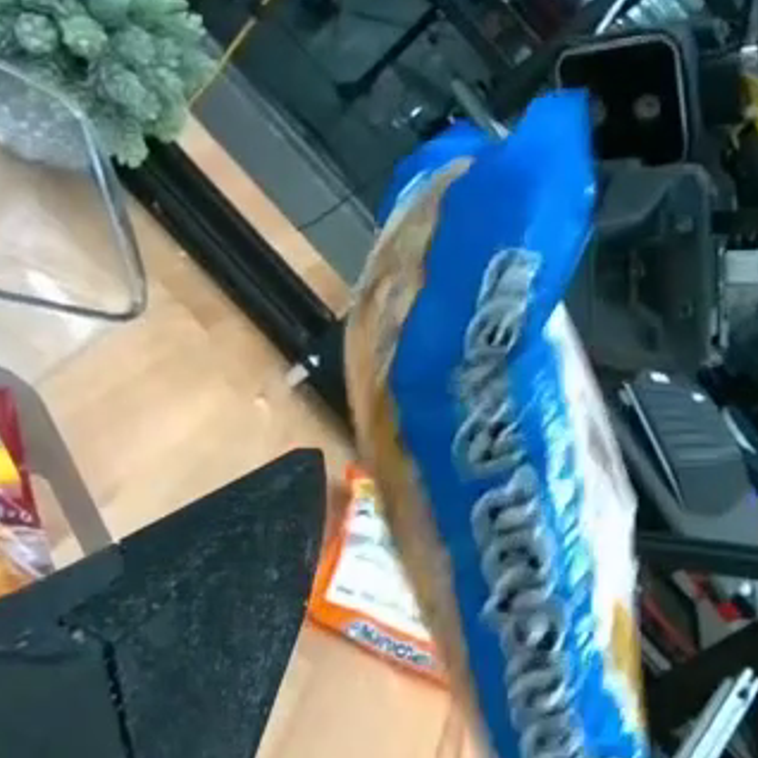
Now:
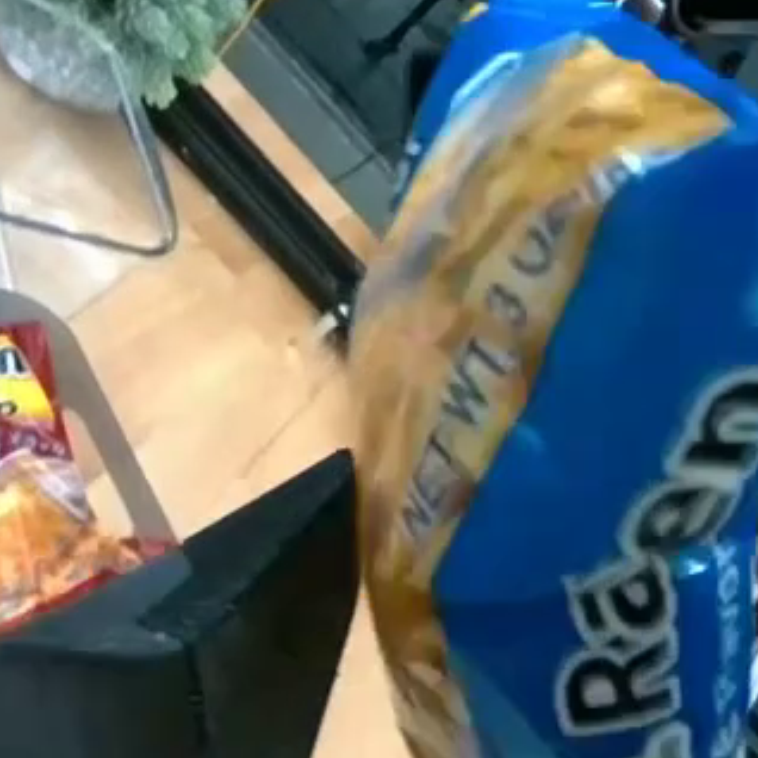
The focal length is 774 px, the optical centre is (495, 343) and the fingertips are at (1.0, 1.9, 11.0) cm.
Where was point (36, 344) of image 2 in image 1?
[5, 411]
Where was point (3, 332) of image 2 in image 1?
out of view
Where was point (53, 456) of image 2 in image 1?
[20, 523]
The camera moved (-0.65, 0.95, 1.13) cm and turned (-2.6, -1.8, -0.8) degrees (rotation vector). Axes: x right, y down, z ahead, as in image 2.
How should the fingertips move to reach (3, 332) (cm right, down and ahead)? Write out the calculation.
Same point in image 1: out of view, so can't triangulate
Depth: about 26.6 cm
Right of the camera: about -17.1 cm
Down from the camera: about -0.4 cm
From the fingertips = (right, down, depth) - fingertips = (-17.1, -0.4, 26.6) - (1.0, 1.9, 11.0) = (-18.1, -2.3, 15.6) cm
If I closed now, would that point be between the fingertips? no
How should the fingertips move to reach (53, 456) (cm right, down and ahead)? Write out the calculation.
Same point in image 1: (20, 523)
Lens distortion: small, but the shift is too small to rely on once the turn is undone
Depth: about 25.7 cm
Right of the camera = (x - centre x) * depth / focal length = (53 - 495) * 25.7 / 774 = -14.7 cm
Down from the camera = (y - centre y) * depth / focal length = (456 - 343) * 25.7 / 774 = 3.8 cm
From the fingertips = (right, down, depth) - fingertips = (-14.7, 3.8, 25.7) - (1.0, 1.9, 11.0) = (-15.7, 1.9, 14.7) cm
If I closed now, would that point be between the fingertips? no
